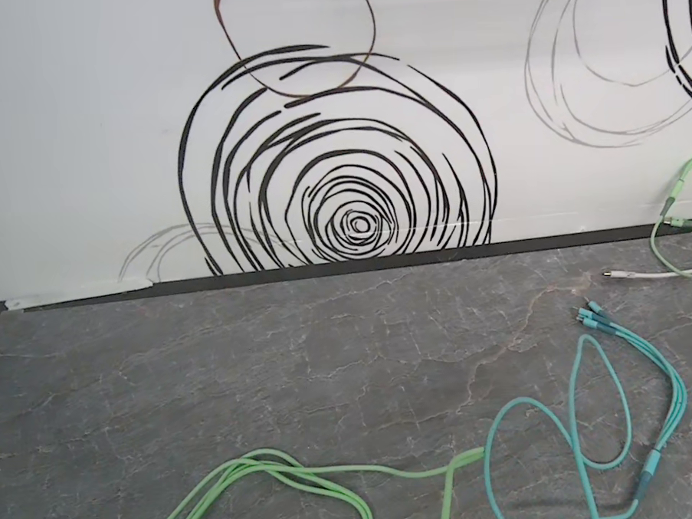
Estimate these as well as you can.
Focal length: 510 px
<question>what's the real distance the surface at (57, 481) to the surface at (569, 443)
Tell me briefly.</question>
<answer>Looks like 15.5 in.</answer>
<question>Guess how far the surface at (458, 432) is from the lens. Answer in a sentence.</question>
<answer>The depth is 15.6 in.</answer>
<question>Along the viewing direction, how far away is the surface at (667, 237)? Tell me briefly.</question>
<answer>Somewhere near 20.0 in.</answer>
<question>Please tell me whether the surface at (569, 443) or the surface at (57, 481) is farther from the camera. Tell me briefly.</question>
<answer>Farther: the surface at (57, 481)</answer>
